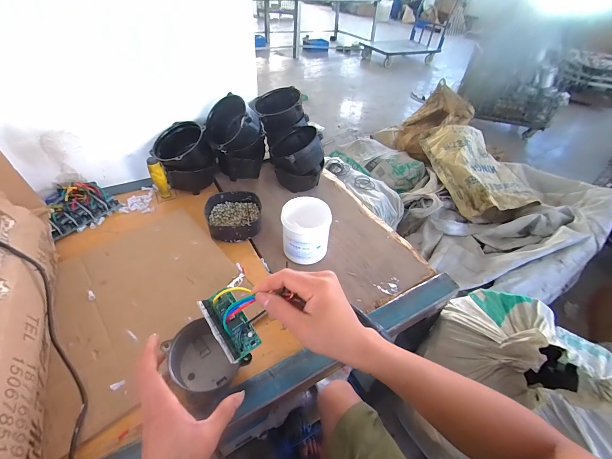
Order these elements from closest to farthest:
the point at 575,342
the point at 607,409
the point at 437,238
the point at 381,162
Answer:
the point at 607,409 < the point at 575,342 < the point at 437,238 < the point at 381,162

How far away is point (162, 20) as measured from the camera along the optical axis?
0.687 meters

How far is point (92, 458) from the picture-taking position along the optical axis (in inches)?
14.00

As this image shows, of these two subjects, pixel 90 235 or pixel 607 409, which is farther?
pixel 90 235

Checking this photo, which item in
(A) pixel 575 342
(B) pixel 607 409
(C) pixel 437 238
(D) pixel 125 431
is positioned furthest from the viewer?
(C) pixel 437 238

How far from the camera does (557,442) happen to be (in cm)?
31.5

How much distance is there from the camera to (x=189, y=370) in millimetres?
420

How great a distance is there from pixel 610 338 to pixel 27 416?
2.181 m

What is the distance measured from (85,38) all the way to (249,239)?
573 millimetres

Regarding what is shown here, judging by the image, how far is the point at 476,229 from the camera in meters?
1.603

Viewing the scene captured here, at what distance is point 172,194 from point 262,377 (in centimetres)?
51.5

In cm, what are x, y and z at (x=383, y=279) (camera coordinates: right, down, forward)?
(15.5, 10.0, 58.7)

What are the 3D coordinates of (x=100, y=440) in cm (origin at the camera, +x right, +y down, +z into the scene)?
(-26.1, 26.8, 37.1)

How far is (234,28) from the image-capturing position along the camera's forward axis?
0.709m

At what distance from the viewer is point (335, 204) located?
73.2 centimetres

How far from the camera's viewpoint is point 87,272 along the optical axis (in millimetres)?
546

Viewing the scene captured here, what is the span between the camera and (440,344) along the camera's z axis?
599 mm

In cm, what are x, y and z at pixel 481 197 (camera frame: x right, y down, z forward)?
(91.4, -16.6, 152.5)

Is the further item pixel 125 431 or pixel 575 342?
pixel 575 342

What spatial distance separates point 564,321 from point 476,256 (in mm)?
882

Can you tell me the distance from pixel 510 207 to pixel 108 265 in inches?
69.24

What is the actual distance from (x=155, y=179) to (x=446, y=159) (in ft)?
5.126

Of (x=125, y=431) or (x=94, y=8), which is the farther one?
(x=94, y=8)
